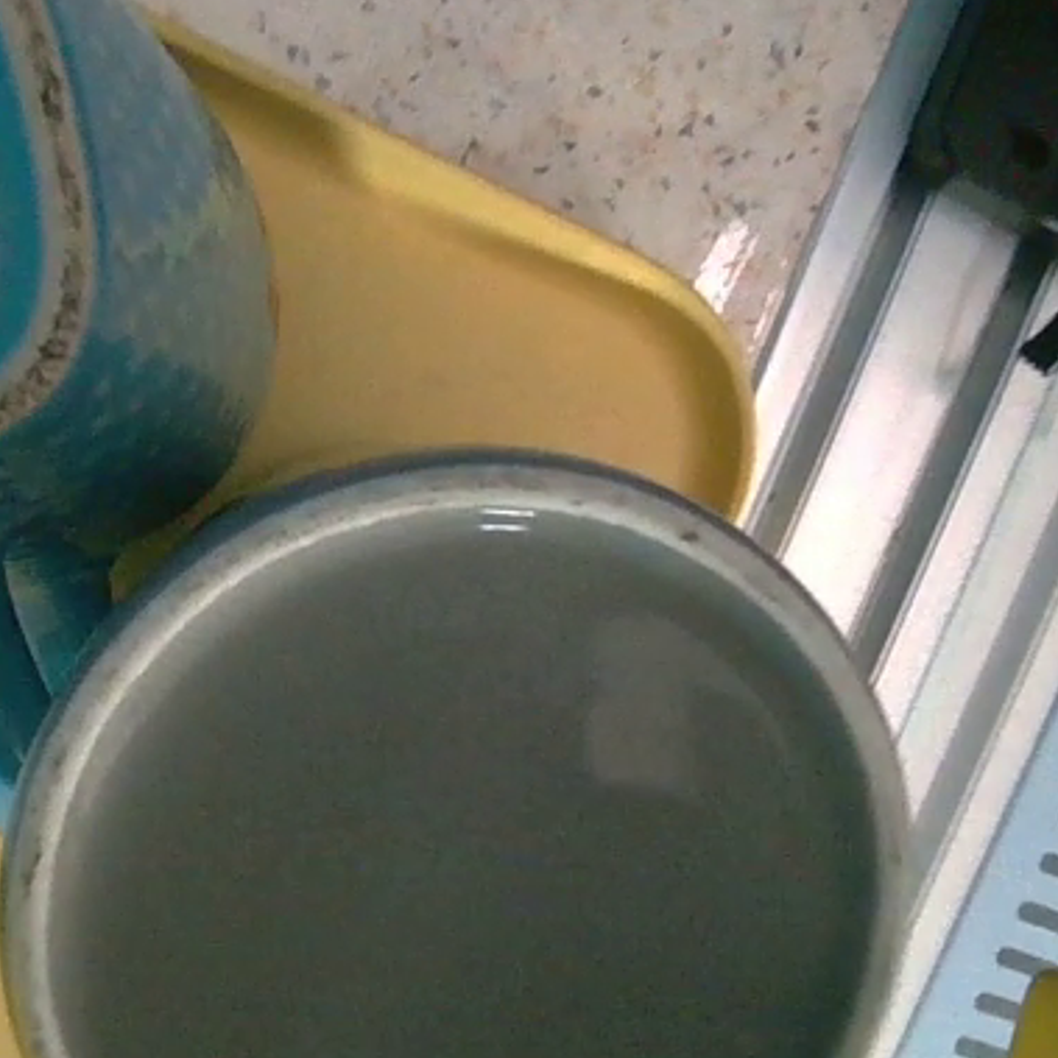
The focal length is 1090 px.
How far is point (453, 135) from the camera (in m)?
0.19
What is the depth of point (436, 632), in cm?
8.4
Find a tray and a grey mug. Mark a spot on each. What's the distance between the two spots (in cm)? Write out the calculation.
Tray: at (428, 249), depth: about 18.6 cm
Grey mug: at (456, 850), depth: about 8.8 cm
Gap in the image plane: about 8.3 cm
Depth gap = 18.6 - 8.8 = 9.8 cm
Straight-line distance = sqrt(gap in the image plane^2 + depth gap^2) = sqrt(8.3^2 + 9.8^2) = 12.8 cm
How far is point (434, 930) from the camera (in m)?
0.09
